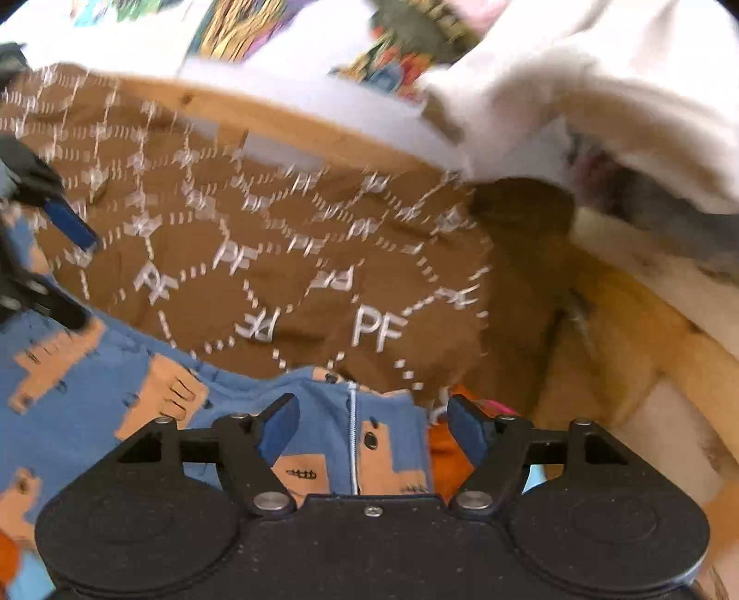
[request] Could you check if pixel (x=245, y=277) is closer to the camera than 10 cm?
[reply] No.
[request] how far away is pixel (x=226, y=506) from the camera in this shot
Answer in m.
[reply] About 0.051 m from the camera.
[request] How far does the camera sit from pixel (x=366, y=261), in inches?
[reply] 9.7 in from the camera.
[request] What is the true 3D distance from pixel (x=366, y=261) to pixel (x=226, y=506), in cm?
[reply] Looks like 21.1 cm.
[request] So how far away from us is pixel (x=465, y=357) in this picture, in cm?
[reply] Close to 18.5 cm.
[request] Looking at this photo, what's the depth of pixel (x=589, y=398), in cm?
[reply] The camera is 18.5 cm from pixel (x=589, y=398).
